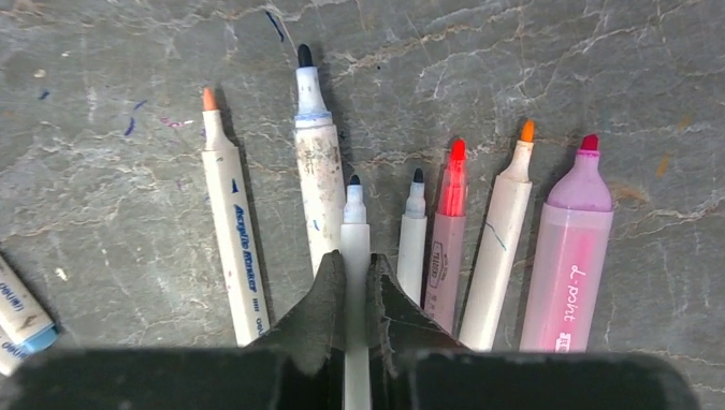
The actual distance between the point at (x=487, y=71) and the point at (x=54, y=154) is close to 16 cm.
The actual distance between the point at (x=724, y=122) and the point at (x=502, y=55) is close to 8 cm.
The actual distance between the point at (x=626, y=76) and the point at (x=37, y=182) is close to 21 cm.
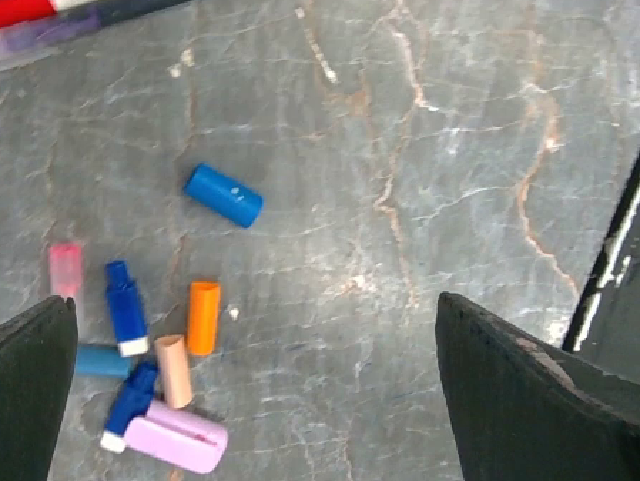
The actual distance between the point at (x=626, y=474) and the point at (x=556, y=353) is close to 4 cm.
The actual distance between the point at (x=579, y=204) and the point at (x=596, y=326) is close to 6 cm.
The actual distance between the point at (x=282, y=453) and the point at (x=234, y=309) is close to 8 cm.
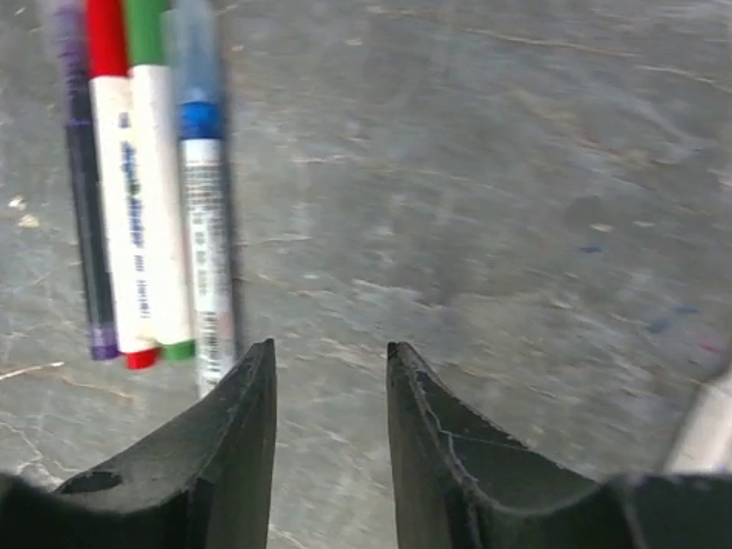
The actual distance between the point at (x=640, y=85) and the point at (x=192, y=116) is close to 13 cm.
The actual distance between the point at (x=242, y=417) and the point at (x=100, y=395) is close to 15 cm.
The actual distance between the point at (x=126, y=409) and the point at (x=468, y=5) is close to 17 cm.
